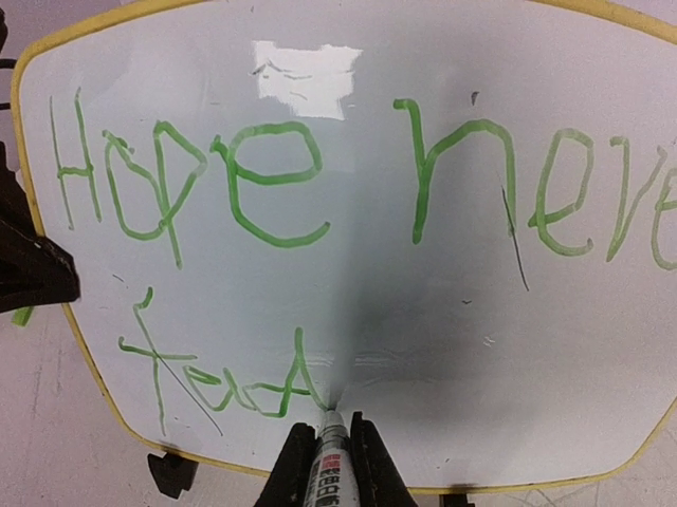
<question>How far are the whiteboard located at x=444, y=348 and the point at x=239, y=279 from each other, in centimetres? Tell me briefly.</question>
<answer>Roughly 7.6 centimeters.</answer>
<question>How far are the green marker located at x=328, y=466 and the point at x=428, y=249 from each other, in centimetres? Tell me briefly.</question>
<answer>Roughly 6.8 centimeters.</answer>
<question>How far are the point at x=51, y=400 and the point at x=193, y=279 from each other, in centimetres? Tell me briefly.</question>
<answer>Roughly 21.9 centimeters.</answer>
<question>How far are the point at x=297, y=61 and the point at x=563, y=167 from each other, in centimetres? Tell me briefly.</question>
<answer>Roughly 8.2 centimeters.</answer>
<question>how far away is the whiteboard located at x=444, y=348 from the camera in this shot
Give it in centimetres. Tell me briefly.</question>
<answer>Its depth is about 12.2 centimeters.</answer>
